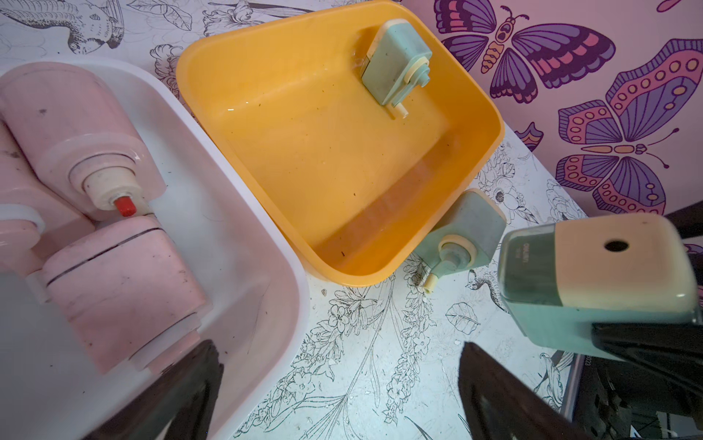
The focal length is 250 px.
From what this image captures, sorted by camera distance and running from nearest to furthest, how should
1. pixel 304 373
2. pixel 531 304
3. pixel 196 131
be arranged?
pixel 531 304, pixel 196 131, pixel 304 373

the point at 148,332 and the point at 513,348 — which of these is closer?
the point at 148,332

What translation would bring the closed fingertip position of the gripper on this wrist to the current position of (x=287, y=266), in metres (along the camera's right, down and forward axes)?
(-0.037, -0.017, 0.078)

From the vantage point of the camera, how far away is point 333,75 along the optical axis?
0.341 meters

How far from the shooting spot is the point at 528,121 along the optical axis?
1.628 feet

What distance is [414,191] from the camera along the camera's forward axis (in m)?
0.324

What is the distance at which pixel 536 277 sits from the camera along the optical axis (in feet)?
0.482

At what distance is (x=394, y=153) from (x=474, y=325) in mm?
223

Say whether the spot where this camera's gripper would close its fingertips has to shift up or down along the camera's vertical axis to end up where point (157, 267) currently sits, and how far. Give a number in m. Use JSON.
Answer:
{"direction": "up", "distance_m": 0.024}

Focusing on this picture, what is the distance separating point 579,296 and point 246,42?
0.300 m

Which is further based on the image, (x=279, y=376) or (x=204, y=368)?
(x=279, y=376)

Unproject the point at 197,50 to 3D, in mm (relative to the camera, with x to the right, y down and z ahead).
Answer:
(-116, -127, 202)

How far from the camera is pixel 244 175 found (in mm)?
182

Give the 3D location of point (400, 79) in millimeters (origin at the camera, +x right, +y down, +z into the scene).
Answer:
(77, -160, 310)

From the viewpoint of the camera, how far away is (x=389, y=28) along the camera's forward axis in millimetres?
293

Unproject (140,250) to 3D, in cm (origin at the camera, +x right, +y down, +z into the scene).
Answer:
(-10.9, 1.8, 13.6)

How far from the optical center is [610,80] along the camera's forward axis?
0.392 meters

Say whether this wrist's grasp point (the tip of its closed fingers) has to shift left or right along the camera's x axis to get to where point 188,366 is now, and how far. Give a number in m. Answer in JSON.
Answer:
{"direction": "left", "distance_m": 0.049}

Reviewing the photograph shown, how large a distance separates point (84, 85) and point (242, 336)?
0.627 feet

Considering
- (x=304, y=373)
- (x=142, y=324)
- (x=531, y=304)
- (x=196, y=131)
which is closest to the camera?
(x=142, y=324)

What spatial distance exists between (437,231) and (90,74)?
11.45 inches

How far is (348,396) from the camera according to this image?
0.716 feet

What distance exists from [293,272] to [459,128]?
33.9 centimetres

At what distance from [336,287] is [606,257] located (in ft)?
0.633

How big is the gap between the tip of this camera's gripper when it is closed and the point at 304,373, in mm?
144

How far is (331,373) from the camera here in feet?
0.720

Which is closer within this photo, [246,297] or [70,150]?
[70,150]
